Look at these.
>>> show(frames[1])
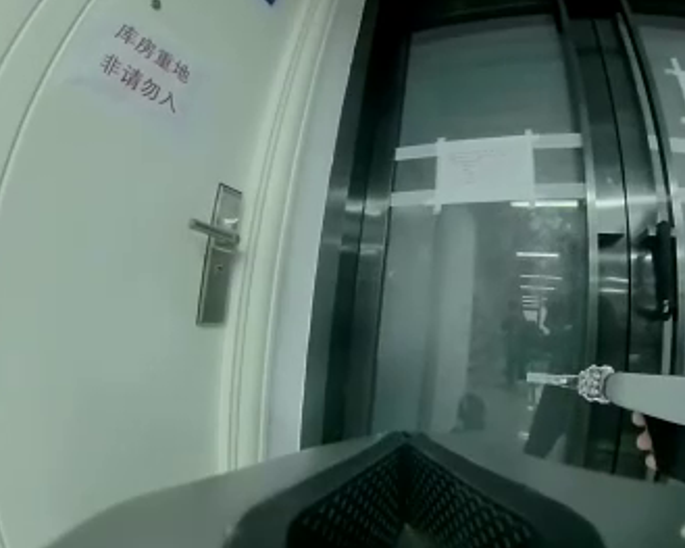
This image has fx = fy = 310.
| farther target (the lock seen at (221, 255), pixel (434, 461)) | the lock seen at (221, 255) |
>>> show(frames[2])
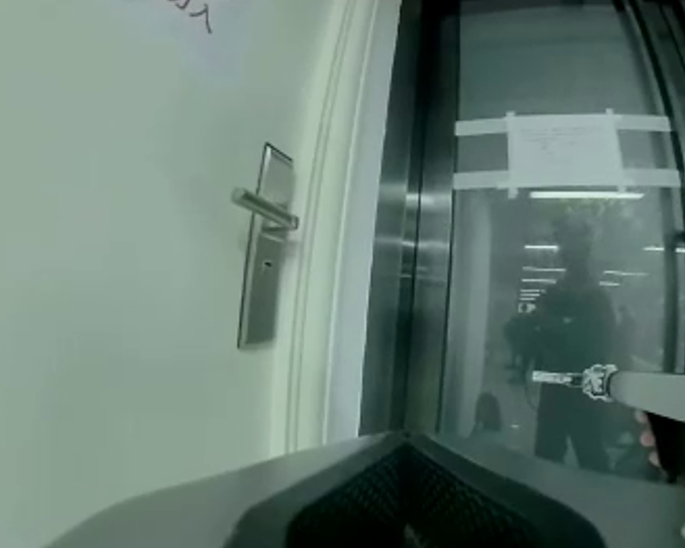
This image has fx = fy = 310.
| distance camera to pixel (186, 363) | 39.7 cm |
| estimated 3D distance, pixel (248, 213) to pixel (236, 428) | 33.3 cm |
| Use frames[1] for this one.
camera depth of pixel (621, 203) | 66.0 cm |
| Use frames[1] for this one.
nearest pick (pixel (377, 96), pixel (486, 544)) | pixel (486, 544) |
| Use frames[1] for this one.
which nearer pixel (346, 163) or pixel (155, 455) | pixel (155, 455) |
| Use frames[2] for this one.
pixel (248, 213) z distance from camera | 48.7 cm |
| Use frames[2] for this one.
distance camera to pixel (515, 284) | 73.5 cm |
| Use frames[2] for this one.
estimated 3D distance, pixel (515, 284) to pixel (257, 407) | 66.6 cm |
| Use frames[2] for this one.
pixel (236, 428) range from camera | 46.3 cm |
